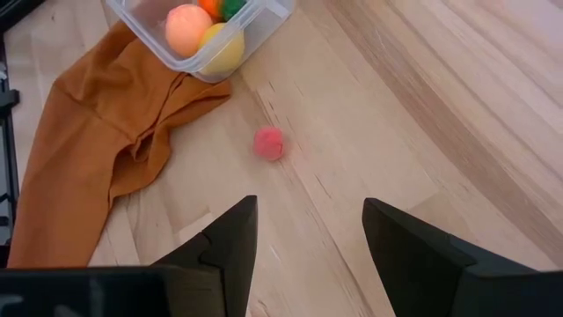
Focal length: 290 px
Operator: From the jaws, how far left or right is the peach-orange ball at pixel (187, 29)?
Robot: Left: 105 mm
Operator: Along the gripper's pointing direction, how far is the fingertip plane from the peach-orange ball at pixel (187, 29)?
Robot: 226 mm
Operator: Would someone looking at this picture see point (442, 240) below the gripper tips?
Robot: Yes
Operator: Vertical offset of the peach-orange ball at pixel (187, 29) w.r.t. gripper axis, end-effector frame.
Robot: Up: 79 mm
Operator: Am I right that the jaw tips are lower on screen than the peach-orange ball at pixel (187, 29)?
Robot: Yes
